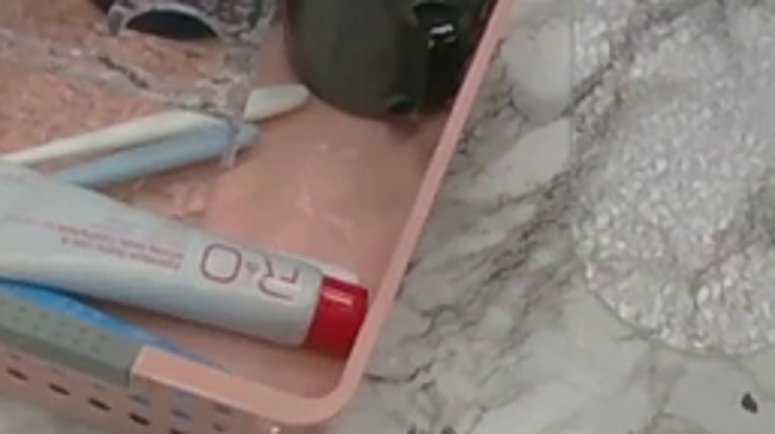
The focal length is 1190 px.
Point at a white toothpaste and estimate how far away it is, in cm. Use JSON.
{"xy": [152, 266], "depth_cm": 43.0}
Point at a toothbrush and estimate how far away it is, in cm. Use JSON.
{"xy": [122, 164], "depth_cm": 46.1}
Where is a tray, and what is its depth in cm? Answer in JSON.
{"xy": [686, 176], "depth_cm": 57.4}
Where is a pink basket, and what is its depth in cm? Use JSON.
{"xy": [1, 336], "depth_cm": 35.8}
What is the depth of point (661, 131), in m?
0.59
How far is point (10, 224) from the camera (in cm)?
42.4
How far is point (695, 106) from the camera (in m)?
0.60
